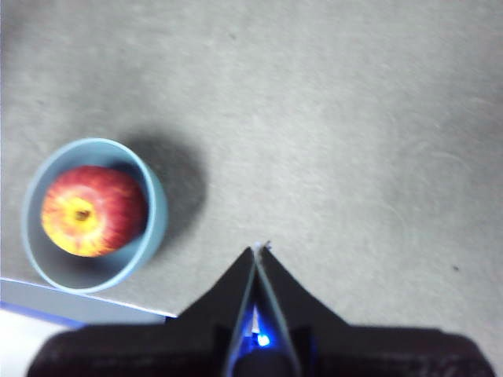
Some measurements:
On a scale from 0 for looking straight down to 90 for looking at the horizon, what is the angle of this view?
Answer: 18 degrees
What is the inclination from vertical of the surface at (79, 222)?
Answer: 74 degrees
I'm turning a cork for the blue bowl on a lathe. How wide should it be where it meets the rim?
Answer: 11cm
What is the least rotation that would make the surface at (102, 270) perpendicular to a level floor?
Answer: 29 degrees
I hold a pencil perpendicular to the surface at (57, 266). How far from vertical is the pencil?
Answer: 73 degrees
